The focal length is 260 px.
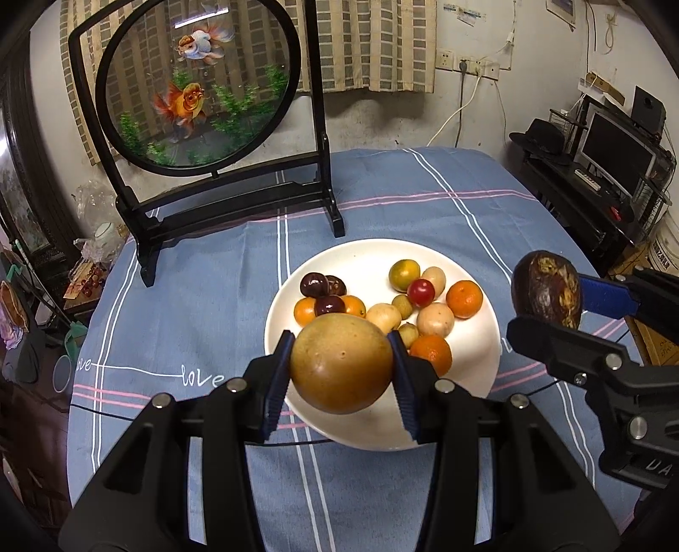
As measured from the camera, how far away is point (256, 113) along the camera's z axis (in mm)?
298

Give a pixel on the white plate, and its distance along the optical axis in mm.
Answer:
[475,352], 249 mm

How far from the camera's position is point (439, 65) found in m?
0.746

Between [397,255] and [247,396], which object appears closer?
[247,396]

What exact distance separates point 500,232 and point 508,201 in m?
0.106

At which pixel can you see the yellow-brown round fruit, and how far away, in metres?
(341, 362), 0.093 metres

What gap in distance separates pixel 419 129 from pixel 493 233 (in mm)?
815

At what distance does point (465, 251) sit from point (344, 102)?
31.96 inches

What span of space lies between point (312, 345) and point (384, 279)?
0.238 meters

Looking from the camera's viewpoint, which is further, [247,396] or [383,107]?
[383,107]

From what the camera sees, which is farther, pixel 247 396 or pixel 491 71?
pixel 491 71

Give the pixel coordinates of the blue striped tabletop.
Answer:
(203, 306)

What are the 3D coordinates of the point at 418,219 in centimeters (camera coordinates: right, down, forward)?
(12.7, -8.0, 39.8)

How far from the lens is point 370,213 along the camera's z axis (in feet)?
1.376

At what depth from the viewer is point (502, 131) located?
3.163 ft

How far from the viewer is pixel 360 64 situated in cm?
70.1

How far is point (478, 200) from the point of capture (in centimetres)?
42.0

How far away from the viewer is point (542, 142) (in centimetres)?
76.7

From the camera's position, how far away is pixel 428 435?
6.4 centimetres

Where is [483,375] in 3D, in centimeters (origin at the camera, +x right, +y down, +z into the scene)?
(14.7, 10.8, 22.0)

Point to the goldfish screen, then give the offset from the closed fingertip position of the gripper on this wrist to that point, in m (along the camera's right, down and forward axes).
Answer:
(199, 85), offset (-0.183, -0.274, 0.110)
